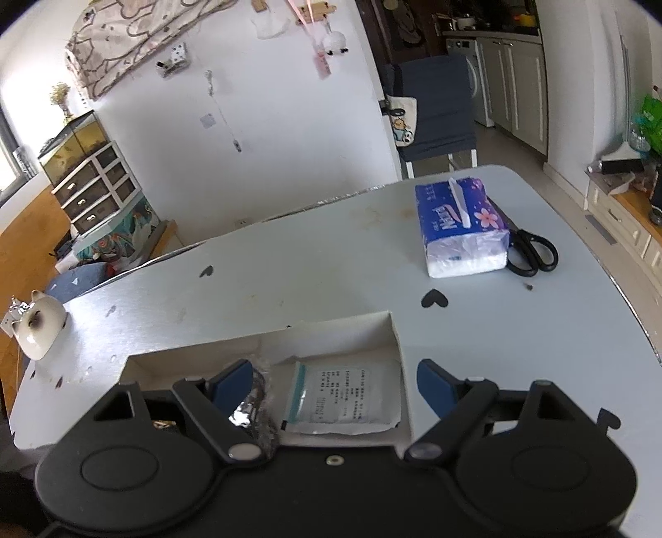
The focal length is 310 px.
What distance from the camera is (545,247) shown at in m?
0.296

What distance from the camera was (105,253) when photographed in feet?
3.518

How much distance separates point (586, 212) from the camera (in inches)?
49.14

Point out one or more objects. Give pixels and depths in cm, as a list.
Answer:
- worktop (331, 269): 38.5 cm

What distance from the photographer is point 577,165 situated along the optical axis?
121.2 centimetres

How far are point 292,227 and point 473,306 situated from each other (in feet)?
1.005

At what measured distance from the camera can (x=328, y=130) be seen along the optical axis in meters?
1.134

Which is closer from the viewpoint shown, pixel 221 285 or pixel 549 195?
pixel 221 285

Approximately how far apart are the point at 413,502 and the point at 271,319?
329mm

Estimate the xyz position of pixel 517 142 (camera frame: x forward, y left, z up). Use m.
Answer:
(1.888, -1.389, 1.117)

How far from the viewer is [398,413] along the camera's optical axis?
23.5cm

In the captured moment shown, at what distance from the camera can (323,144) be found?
1.178 metres

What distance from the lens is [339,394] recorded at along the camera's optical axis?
26.4 cm

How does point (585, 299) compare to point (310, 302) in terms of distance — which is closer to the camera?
point (585, 299)

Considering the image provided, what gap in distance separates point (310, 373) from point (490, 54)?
8.208 ft

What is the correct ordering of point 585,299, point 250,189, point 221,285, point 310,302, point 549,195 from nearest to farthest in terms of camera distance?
point 585,299
point 310,302
point 221,285
point 250,189
point 549,195

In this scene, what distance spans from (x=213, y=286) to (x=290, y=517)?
44.4 centimetres

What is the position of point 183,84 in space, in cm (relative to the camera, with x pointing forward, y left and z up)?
(91.6, 61.3, 80.9)
